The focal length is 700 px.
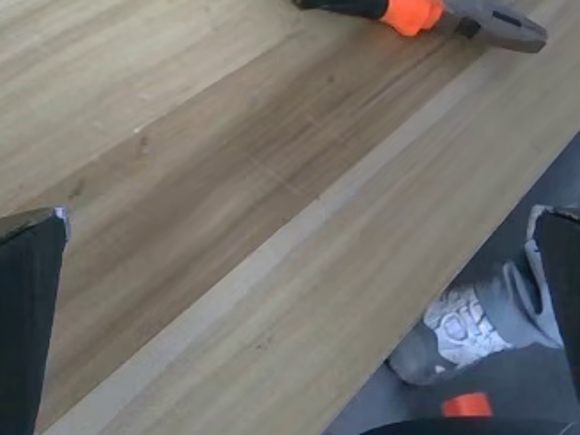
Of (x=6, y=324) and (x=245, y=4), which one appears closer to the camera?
(x=6, y=324)

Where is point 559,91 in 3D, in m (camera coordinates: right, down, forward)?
(0.123, -0.058, 0.326)

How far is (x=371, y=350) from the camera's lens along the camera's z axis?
0.773 ft

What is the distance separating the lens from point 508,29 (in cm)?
31.6

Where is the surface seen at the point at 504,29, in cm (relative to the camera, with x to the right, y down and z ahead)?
(9.5, -8.5, 31.5)

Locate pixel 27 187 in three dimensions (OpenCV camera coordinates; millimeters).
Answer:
(-83, -9, 216)

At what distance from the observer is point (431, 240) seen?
0.263m

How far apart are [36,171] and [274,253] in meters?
0.082

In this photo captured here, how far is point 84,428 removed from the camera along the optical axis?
19.4 centimetres

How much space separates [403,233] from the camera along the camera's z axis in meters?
0.260

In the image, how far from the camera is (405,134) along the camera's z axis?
0.925ft

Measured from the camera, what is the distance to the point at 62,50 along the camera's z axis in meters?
0.243

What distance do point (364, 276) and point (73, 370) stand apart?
0.102 meters

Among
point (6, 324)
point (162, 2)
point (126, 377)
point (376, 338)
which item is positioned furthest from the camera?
point (162, 2)

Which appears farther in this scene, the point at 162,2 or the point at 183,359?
the point at 162,2

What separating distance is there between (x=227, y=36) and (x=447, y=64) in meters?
0.100

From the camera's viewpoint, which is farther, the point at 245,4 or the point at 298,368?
the point at 245,4

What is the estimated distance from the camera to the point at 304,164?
0.258 m

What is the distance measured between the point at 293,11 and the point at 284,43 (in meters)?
0.020

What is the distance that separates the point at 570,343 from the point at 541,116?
23.2 cm

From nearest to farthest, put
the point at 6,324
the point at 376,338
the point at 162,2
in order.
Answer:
1. the point at 6,324
2. the point at 376,338
3. the point at 162,2

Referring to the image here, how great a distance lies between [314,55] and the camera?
0.933 ft

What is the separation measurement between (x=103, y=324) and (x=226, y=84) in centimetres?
10.3
